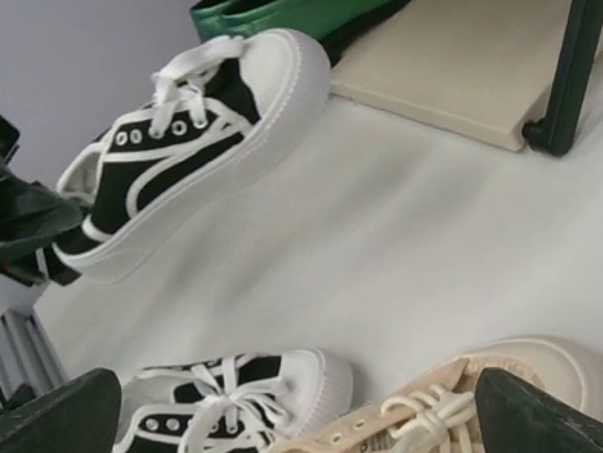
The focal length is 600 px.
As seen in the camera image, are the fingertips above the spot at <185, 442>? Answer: yes
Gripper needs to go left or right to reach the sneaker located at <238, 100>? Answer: left
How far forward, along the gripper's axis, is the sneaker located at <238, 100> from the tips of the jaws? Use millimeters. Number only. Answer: 270
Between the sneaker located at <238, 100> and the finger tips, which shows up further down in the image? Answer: the finger tips
